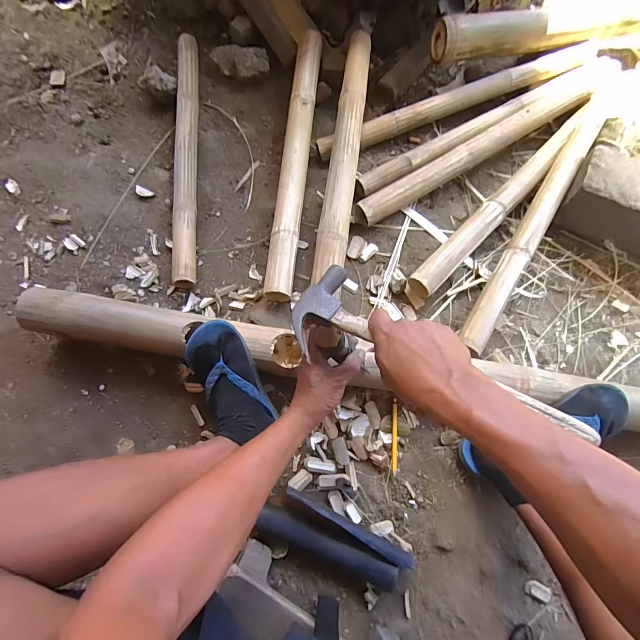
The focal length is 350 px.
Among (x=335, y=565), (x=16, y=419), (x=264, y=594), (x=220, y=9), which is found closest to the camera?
(x=264, y=594)

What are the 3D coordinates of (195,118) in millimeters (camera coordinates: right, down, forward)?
(-284, -461, 806)

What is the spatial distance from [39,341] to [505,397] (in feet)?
2.564

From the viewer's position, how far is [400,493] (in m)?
0.599

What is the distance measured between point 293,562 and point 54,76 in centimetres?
128.4

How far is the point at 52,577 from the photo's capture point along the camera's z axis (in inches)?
12.27

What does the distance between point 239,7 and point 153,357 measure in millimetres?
873

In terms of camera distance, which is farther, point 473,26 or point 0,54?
point 0,54

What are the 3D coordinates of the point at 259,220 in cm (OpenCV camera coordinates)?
(-12.8, -21.3, 75.6)

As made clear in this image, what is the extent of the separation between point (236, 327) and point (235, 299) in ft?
0.415

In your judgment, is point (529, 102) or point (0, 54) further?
point (0, 54)

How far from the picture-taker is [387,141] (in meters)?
0.838

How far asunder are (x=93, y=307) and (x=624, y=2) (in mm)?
1466

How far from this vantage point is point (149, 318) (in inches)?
22.80

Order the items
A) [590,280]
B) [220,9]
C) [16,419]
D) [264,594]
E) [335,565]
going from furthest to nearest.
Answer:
1. [220,9]
2. [590,280]
3. [16,419]
4. [335,565]
5. [264,594]

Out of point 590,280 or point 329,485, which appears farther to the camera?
point 590,280

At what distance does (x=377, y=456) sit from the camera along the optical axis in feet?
1.961

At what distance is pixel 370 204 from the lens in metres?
0.691

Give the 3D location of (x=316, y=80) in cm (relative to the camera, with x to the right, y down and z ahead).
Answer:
(-0.9, -54.6, 80.6)

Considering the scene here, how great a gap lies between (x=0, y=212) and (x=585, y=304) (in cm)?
126.9

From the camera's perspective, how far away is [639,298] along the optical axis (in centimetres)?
71.1

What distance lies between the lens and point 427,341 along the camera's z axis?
33.9cm

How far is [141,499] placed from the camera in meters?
0.383
